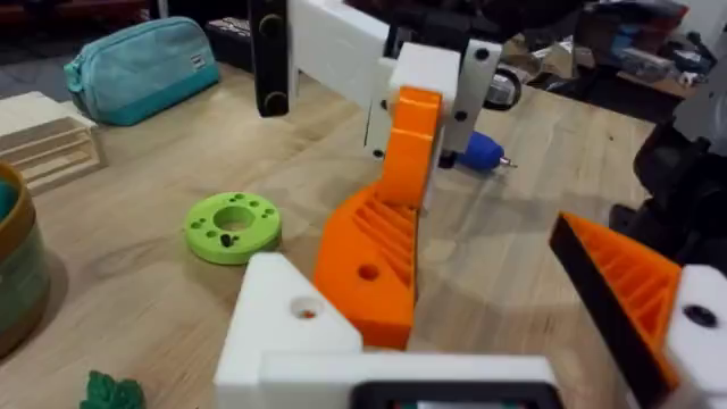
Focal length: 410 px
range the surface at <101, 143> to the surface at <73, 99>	11 centimeters
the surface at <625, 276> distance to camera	14 centimeters
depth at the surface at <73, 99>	51 centimeters
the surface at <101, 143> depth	45 centimeters
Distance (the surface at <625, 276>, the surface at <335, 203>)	35 centimeters
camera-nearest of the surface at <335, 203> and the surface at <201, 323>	the surface at <201, 323>
